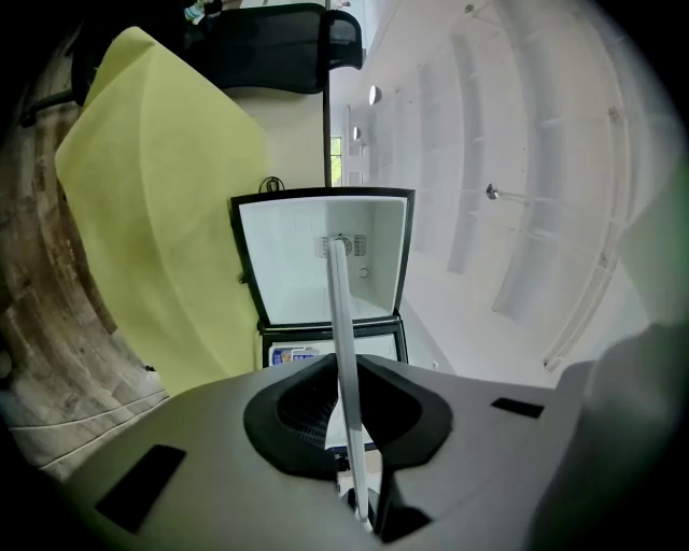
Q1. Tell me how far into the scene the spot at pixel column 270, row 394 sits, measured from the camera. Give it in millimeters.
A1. 57

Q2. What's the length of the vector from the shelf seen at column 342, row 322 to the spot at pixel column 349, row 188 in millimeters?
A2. 341

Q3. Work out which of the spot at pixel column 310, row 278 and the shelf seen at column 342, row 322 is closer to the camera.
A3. shelf seen at column 342, row 322

